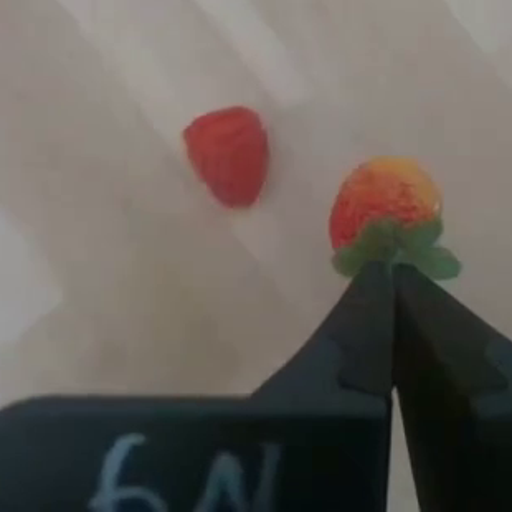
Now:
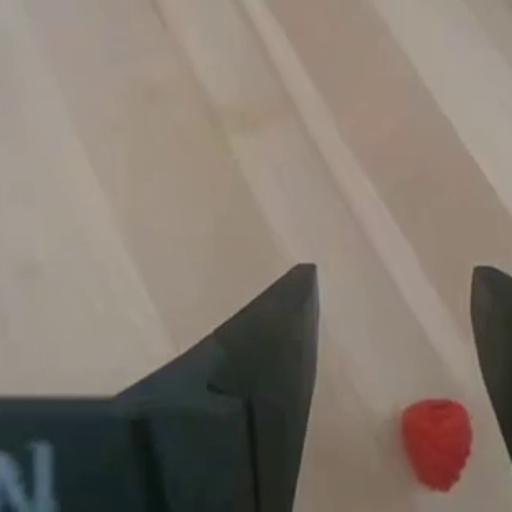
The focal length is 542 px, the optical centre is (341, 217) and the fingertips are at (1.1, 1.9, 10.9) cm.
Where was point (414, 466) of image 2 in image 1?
[206, 182]
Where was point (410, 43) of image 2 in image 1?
out of view
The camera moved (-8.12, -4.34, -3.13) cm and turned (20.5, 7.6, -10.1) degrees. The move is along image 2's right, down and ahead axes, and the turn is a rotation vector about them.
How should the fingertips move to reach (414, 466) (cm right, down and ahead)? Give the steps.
Match in image 1: (206, 182)
Lens distortion: small
With the camera's turn undone = (206, 182) rotated by (-20.5, -7.6, 10.1) degrees = (111, 350)
Parallax in x = 111 - 414 = -303 px
Pixels from centre = 111 - 341 = -230 px
Depth = (focal length · move right - pixels from centre · move ahead) / parallax = (542 · (-8.12) - (-230) · (-3.13)) / (-303) = (-4401.04 - 719.9) / (-303) = -5120.94 / (-303) = 16.9 cm
Right of the camera = (x - centre x) · depth / focal length = (414 - 341) · 16.9 / 542 = 2.3 cm
Down from the camera = (y - centre y) · depth / focal length = (466 - 217) · 16.9 / 542 = 7.8 cm
Offset = (right, down, depth) - fingertips = (2.3, 7.8, 16.9) - (1.1, 1.9, 10.9) = (1.2, 5.9, 6.0) cm
Is that point where the fingertips would close? no
